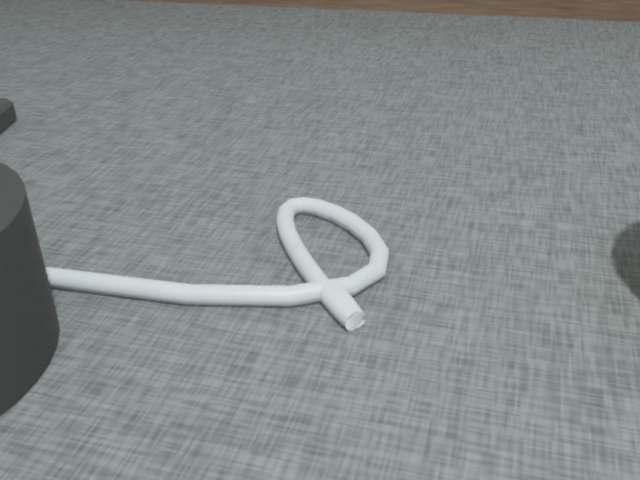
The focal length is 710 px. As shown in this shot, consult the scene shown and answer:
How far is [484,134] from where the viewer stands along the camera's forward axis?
0.36 m

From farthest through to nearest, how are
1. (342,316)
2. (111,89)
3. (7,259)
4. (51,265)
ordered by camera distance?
(111,89), (51,265), (342,316), (7,259)

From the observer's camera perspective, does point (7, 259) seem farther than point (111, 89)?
No

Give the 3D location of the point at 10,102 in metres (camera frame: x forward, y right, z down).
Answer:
(0.385, -0.167, -0.074)

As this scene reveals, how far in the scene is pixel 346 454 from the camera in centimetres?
17.9

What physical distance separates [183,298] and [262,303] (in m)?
0.03

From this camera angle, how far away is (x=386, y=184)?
0.31m

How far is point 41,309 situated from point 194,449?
0.210ft

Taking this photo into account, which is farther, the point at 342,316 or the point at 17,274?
the point at 342,316

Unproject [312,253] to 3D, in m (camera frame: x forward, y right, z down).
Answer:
(0.263, -0.003, 0.005)

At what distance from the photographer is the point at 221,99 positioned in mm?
416

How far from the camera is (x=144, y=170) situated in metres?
0.33

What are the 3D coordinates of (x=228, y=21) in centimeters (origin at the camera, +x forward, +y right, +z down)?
(58.6, -7.5, -17.9)

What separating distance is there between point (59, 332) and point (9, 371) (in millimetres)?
33

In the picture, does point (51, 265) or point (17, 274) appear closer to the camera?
point (17, 274)

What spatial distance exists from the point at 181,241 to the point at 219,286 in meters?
0.05

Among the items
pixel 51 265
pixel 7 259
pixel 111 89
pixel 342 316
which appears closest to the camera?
pixel 7 259

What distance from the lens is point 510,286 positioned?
0.794 feet

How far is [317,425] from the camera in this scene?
0.19 meters

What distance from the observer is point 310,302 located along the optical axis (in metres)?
0.23

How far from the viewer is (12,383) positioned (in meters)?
0.19

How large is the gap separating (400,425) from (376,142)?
194mm

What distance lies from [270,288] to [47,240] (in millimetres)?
101
